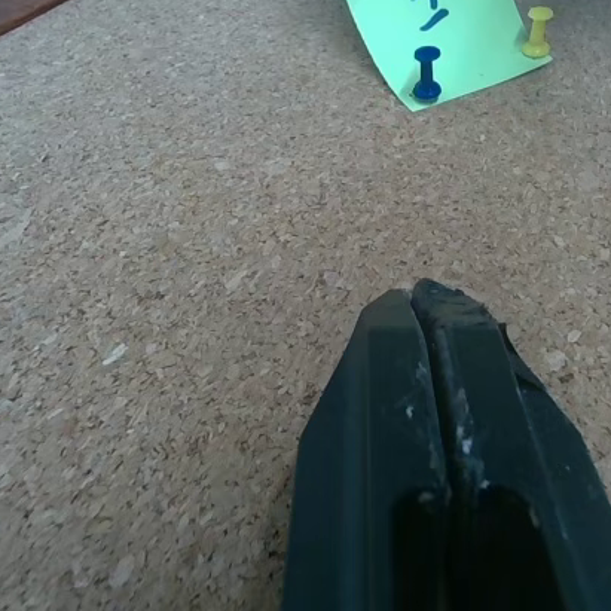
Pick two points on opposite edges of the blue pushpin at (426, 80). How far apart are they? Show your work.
Actual span: about 1.4 cm
Edge pixels: (426, 46), (426, 101)
Apparent span = 101 - 46 = 55 px
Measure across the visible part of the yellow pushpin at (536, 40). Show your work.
Actual span: about 1.4 cm
Edge pixels: (535, 58), (539, 7)
Apparent span = sqrt((539 - 535)^2 + (58 - 7)^2) = 51 px
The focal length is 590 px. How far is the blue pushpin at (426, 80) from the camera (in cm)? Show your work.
Depth = focal length * actual span / apparent span = 590 * 1.4 / 55 = 15.0 cm
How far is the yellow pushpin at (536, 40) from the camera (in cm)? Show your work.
Depth = focal length * actual span / apparent span = 590 * 1.4 / 51 = 16.2 cm
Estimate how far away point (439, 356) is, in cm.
7.5
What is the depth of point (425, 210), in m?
0.128
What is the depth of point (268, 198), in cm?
12.9
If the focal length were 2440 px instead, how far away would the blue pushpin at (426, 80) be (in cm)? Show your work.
Depth = focal length * actual span / apparent span = 2440 * 1.4 / 55 = 62.1 cm
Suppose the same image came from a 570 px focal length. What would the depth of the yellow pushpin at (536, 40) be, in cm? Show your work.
Depth = focal length * actual span / apparent span = 570 * 1.4 / 51 = 15.6 cm
